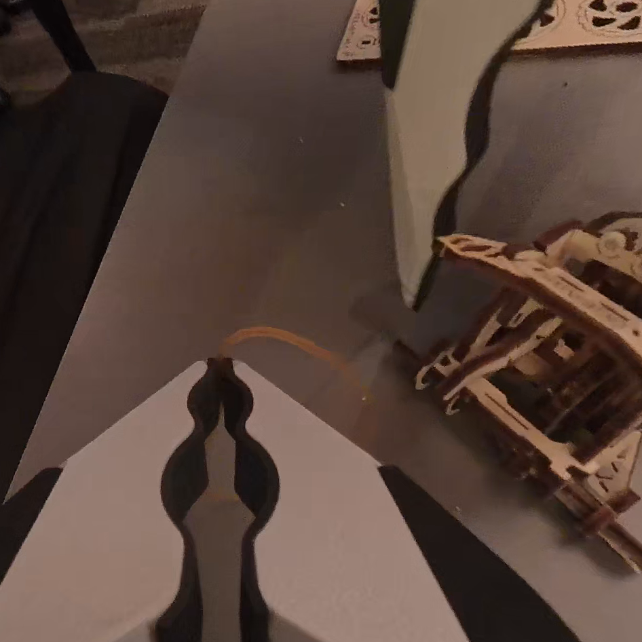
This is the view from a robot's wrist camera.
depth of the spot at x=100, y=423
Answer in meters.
About 0.199 m.
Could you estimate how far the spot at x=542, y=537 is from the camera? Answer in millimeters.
About 160 mm.
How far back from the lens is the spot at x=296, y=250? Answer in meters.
About 0.228 m.
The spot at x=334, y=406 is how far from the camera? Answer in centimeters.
About 19.0 cm.
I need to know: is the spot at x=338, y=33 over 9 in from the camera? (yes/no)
Yes.
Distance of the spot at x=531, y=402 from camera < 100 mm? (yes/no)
No.
